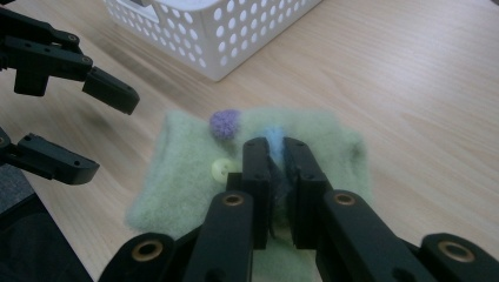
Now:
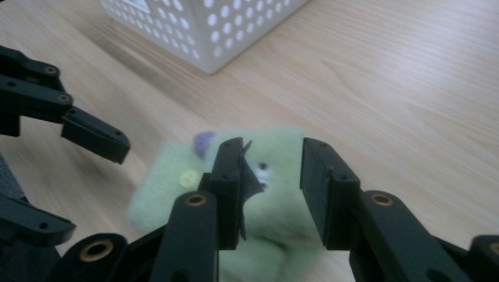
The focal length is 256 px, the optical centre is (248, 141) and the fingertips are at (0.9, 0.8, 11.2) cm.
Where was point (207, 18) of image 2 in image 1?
[216, 30]
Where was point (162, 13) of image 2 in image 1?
[172, 23]
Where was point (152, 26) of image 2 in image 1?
[159, 34]
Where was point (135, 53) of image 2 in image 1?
[142, 60]
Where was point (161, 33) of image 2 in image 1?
[168, 41]
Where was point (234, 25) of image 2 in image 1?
[240, 36]
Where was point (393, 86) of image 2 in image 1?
[389, 95]
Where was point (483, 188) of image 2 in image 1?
[471, 192]
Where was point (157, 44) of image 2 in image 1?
[163, 51]
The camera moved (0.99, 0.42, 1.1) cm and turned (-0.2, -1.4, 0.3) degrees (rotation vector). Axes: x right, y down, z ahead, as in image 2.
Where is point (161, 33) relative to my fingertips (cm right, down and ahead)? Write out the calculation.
Match in image 1: (168, 41)
Lens distortion: small
Corrected for the turn = (168, 41) rotated by (0.2, 1.4, -0.3) degrees = (174, 41)
Disparity in x = 174 - 161 = 13 px
Pixels from centre = 174 - 248 = -74 px
Depth = (focal length * move right - pixels from centre * move ahead) / disparity = (256 * 0.99 - (-74) * 1.1) / 13 = (253.44 - (-81.4)) / 13 = 334.84 / 13 = 25.8 cm
Right of the camera: about -8.7 cm
Down from the camera: about -11.0 cm
From the fingertips = (right, down, depth) - fingertips = (-8.7, -11.0, 25.8) - (0.9, 0.8, 11.2) = (-9.6, -11.8, 14.6) cm
If I closed now, would that point be between the fingertips? no
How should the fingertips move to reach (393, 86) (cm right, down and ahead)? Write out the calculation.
Match in image 1: (389, 95)
Lens distortion: small
Corrected for the turn = (389, 95) rotated by (0.2, 1.4, -0.3) degrees = (397, 93)
Disparity in y = 93 - 86 = 7 px, too small to triangulate
Estimated depth: about 22.3 cm
Right of the camera: about 12.8 cm
Down from the camera: about -4.9 cm
From the fingertips = (right, down, depth) - fingertips = (12.8, -4.9, 22.3) - (0.9, 0.8, 11.2) = (11.9, -5.7, 11.1) cm
If I closed now, would that point be between the fingertips? no
